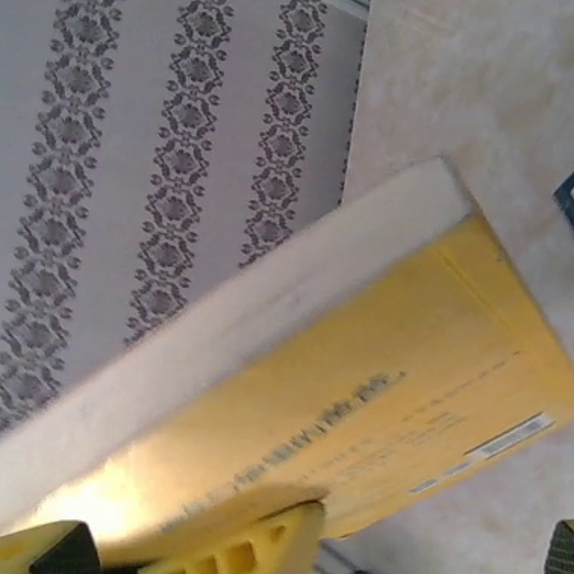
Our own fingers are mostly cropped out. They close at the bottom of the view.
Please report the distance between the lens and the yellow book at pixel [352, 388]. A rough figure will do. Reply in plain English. In this image, the depth of the yellow book at pixel [352, 388] is roughly 0.13 meters.
